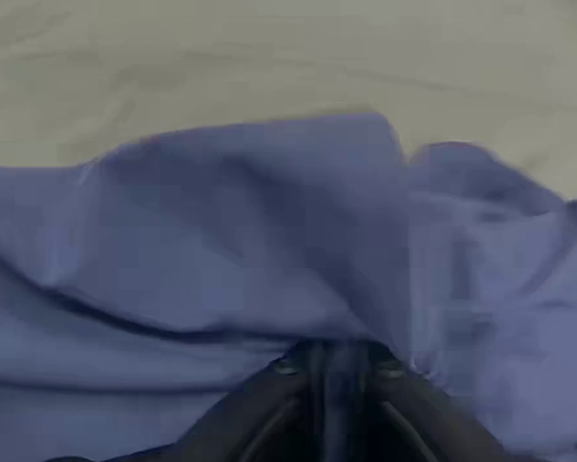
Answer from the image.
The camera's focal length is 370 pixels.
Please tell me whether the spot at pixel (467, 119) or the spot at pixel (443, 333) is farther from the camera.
spot at pixel (467, 119)
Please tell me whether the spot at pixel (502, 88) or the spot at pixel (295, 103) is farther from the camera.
spot at pixel (502, 88)
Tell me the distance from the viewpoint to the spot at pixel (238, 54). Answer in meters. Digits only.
0.202
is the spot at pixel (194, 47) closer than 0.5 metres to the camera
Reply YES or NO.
YES
